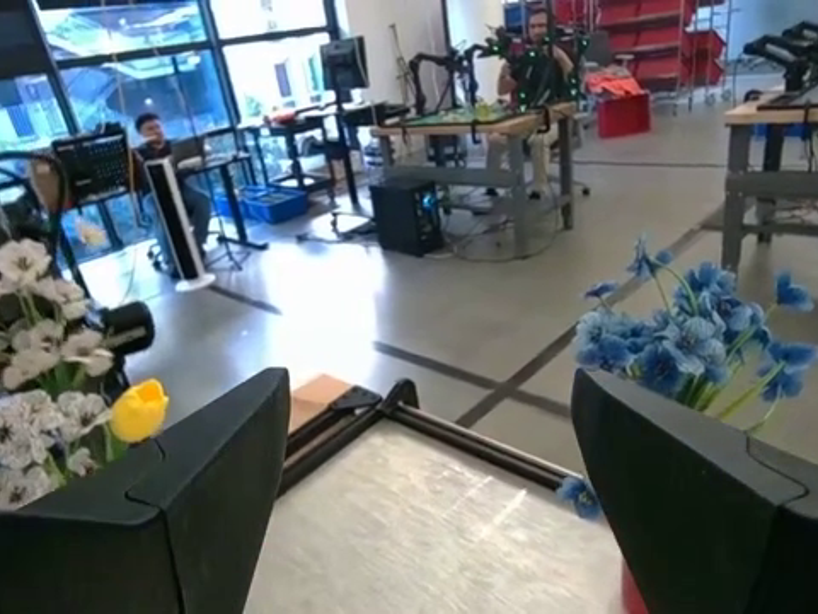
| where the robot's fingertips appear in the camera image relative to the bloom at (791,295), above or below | below |
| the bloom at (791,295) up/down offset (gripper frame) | down: 2.6 in |
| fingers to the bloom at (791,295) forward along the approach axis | 9.5 in |
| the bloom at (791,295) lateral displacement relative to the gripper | right: 9.8 in |
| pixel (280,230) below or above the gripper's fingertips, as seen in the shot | above |
